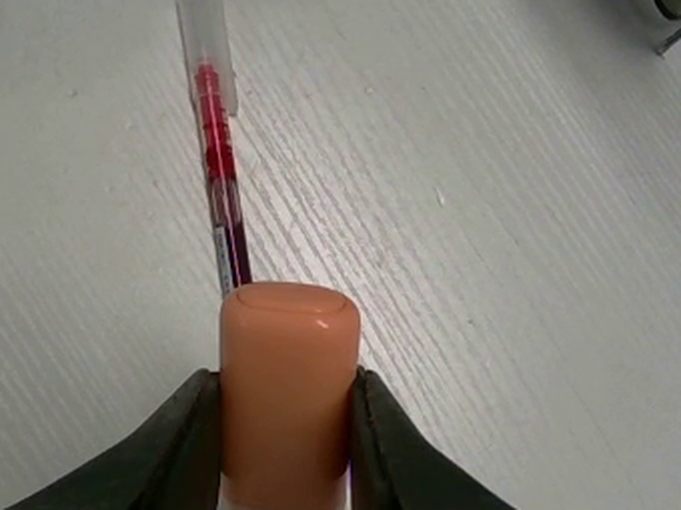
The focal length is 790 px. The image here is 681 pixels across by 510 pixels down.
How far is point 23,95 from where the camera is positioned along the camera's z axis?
10.27 inches

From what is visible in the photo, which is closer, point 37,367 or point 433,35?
point 37,367

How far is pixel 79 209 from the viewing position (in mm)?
257

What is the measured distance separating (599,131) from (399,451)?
0.219 metres

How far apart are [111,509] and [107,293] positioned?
0.594ft

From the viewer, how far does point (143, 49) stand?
270mm

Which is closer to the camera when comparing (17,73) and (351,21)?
(17,73)

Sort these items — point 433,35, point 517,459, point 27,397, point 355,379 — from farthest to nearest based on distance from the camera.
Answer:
point 433,35 → point 517,459 → point 27,397 → point 355,379

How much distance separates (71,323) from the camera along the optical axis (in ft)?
0.821

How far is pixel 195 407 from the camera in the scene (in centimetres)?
12.0

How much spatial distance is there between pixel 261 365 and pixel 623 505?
190mm

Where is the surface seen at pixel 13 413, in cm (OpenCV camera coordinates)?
(-10.4, 5.0, 24.3)

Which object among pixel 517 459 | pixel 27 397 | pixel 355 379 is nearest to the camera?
pixel 355 379

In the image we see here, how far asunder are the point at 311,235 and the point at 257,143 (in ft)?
0.120

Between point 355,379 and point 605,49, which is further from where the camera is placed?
point 605,49

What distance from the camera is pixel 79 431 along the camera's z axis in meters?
0.245

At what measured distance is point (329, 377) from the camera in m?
0.130

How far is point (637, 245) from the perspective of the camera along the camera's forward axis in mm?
285

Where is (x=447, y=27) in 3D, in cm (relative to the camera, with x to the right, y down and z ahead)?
(3.8, -8.2, 28.8)

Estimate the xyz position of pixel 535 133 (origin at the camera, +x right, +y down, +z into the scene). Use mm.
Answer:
(70, -43, 286)

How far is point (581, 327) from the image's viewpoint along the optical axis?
276 mm

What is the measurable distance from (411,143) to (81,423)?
0.146 m

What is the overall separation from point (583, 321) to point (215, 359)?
12.9cm
